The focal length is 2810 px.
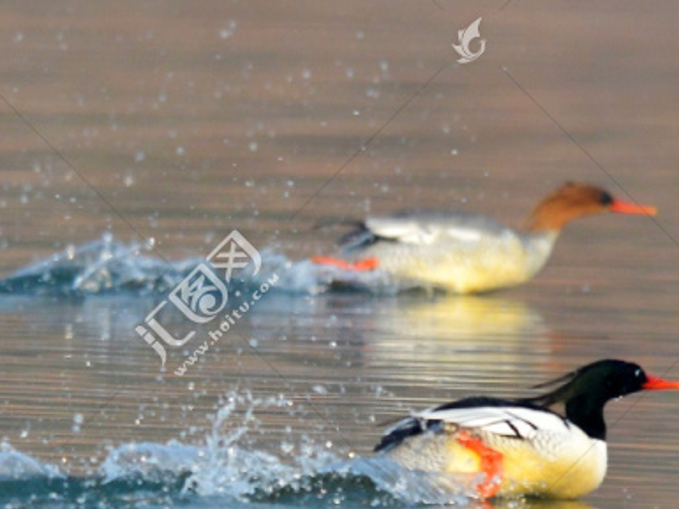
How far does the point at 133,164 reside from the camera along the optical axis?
1997cm

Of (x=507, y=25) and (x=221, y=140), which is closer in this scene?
(x=221, y=140)

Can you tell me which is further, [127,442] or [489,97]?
[489,97]

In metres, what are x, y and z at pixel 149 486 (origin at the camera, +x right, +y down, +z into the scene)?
(-0.76, 0.93, 11.24)

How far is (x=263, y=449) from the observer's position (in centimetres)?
1205

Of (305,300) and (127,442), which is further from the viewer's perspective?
(305,300)

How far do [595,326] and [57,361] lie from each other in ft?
11.1

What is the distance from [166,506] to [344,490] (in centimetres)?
86

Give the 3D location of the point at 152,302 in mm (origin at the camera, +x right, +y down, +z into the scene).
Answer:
(-1048, 267, 15731)

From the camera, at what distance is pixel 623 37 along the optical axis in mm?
28317

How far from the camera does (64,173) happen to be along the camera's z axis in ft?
64.5

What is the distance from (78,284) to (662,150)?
725 centimetres

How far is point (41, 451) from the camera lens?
11738 mm

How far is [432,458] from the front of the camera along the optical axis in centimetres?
1159

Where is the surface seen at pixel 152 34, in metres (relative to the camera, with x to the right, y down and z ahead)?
(-1.77, -2.08, 26.53)

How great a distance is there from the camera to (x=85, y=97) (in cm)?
2267

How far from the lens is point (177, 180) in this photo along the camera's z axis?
19.5 meters

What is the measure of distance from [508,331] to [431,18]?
42.2ft

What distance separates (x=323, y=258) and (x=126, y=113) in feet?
18.3

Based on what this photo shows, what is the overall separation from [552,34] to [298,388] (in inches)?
590

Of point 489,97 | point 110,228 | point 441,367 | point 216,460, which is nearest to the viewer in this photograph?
point 216,460

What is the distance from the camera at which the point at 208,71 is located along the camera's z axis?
2450 centimetres

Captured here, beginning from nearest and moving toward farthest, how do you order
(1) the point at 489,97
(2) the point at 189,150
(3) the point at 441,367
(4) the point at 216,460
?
1. (4) the point at 216,460
2. (3) the point at 441,367
3. (2) the point at 189,150
4. (1) the point at 489,97
